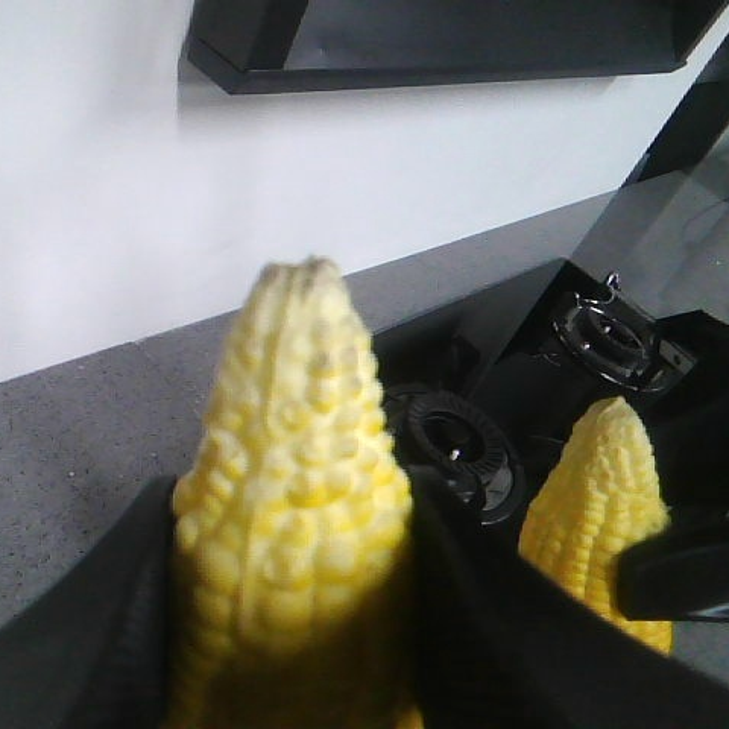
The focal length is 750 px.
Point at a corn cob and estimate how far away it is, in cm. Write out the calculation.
Location: (293, 456)
Endpoints: (173, 492), (410, 492)
Span in pixels = 410 - 173 = 237 px
Real span ≈ 3.4 cm
Depth = focal length * real span / span in pixels = 750 * 3.4 / 237 = 10.8 cm
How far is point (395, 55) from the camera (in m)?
0.60
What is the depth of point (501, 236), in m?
1.17
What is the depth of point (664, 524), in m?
0.22
